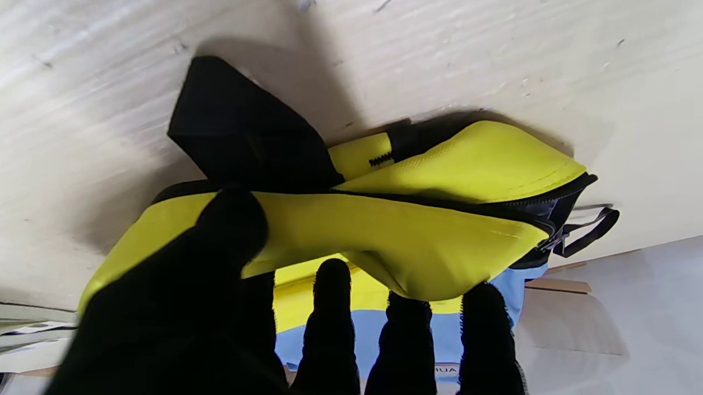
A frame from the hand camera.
**Give me the depth of the point at (x=98, y=226). I need it in cm. Answer in a sentence.**
It's roughly 17.9 cm from the lens.

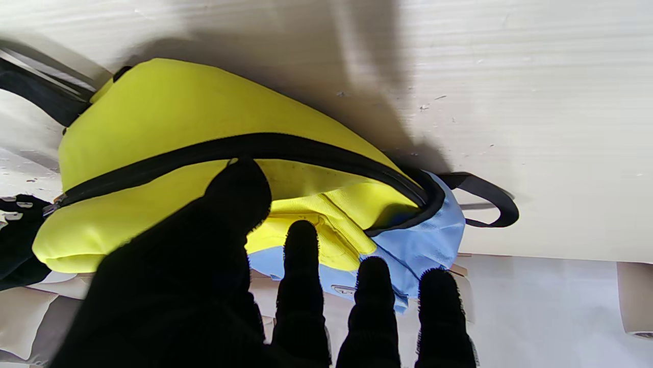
**Give me the depth of the point at (x=221, y=31). I need it in cm. Answer in a sentence.**
It's roughly 13.3 cm from the lens.

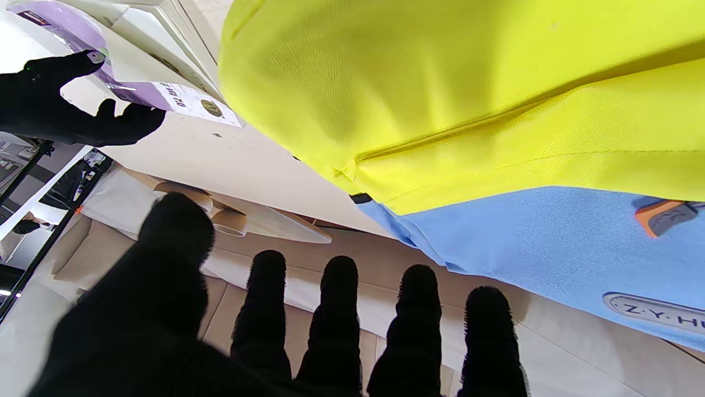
**Give me the depth of the point at (x=154, y=133). I need it in cm. Answer in a sentence.**
It's roughly 56.3 cm from the lens.

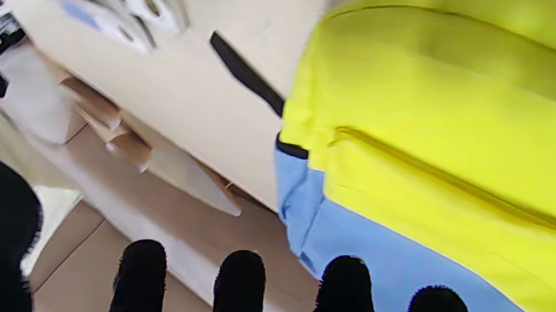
**Give me the depth of the point at (x=366, y=229). I need it in cm. Answer in a sentence.**
It's roughly 32.0 cm from the lens.

